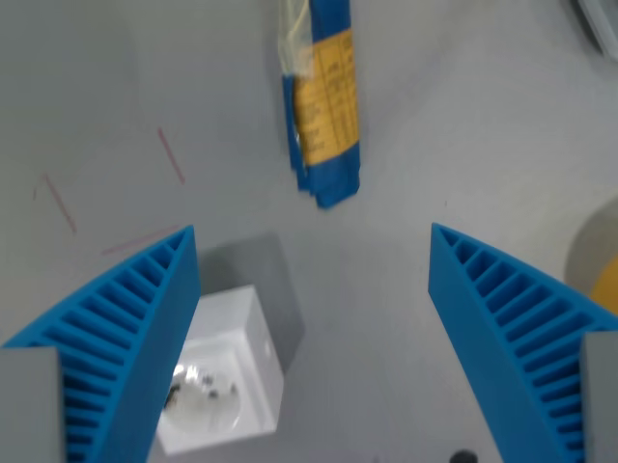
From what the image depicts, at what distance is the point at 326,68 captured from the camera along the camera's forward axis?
10.03 inches

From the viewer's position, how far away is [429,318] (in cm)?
33.4

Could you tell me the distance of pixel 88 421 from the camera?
9.2cm

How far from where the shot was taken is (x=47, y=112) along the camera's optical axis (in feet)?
0.96

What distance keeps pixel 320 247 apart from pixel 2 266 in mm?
174

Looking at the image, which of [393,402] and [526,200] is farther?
[393,402]

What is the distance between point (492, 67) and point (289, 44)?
0.341 ft

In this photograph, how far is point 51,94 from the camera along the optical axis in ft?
0.95

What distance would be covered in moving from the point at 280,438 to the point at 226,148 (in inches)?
7.30

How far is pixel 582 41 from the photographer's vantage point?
27.9 centimetres

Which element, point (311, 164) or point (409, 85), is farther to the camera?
point (409, 85)

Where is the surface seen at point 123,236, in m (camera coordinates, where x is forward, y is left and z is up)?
(0.316, 0.102, 0.000)

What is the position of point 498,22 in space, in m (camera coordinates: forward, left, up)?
(0.276, -0.087, 0.101)

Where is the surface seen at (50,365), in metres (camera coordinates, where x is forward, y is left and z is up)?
(0.089, 0.040, -0.019)

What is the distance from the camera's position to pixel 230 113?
29.2cm

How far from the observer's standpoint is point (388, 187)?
0.31 metres

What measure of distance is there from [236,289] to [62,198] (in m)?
0.10

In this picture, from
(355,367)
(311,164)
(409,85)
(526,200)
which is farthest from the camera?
(355,367)

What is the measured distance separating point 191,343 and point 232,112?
117 mm

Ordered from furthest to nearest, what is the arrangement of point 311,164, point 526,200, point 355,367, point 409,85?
point 355,367, point 526,200, point 409,85, point 311,164

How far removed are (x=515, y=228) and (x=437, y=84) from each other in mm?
89

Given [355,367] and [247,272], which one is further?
[355,367]

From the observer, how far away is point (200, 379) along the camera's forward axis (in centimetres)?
31.0
